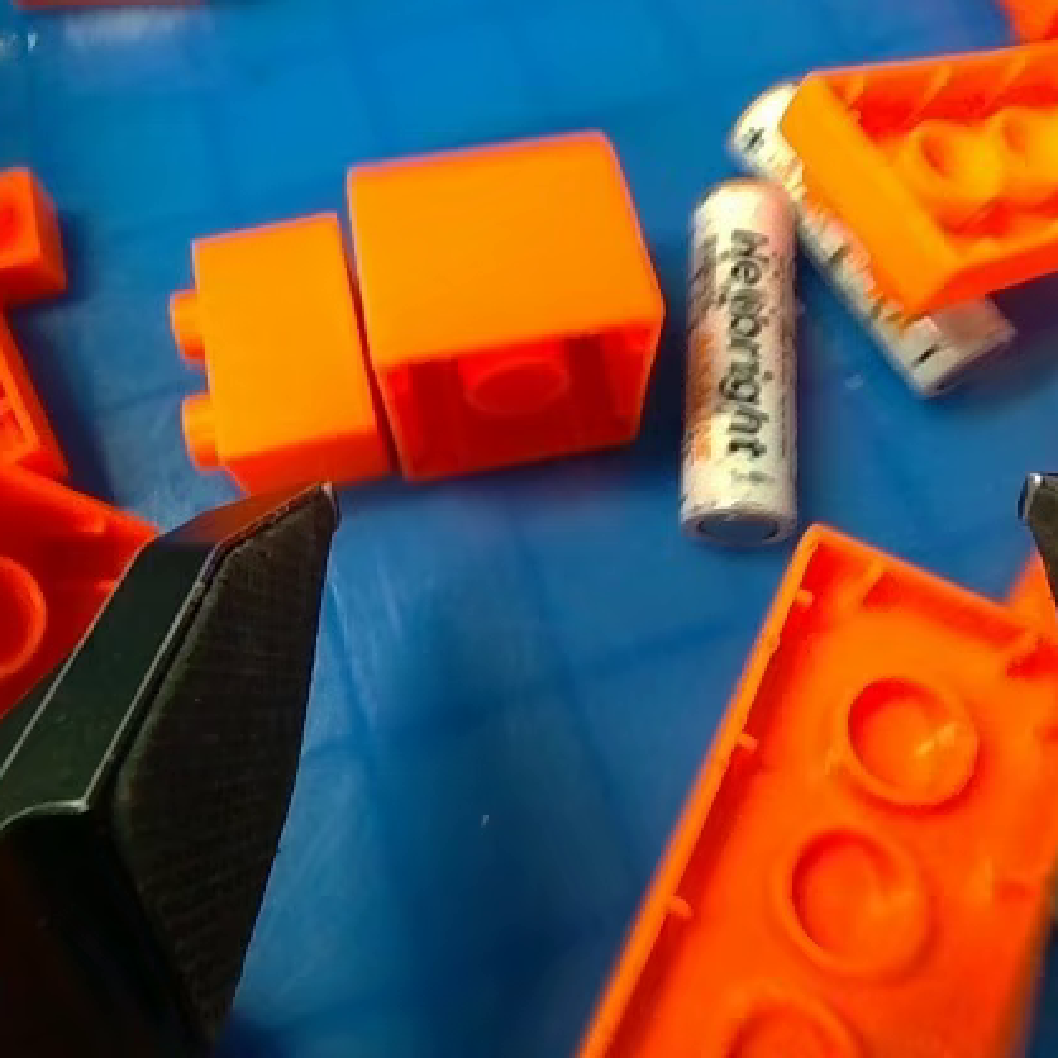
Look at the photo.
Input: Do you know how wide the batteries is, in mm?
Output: 14 mm
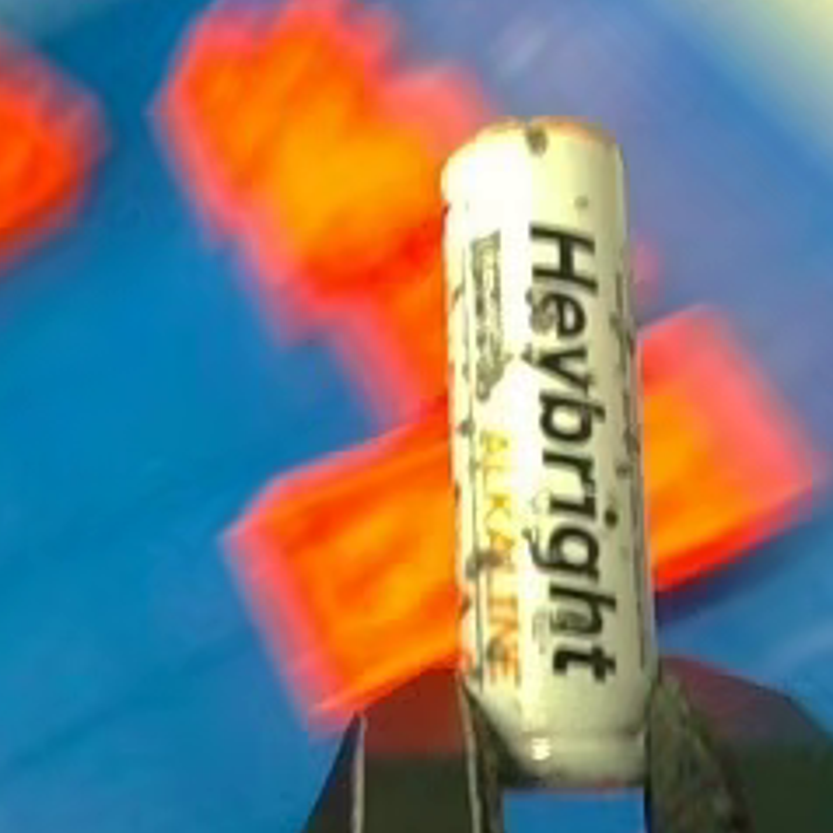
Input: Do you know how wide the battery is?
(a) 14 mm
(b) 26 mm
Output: a
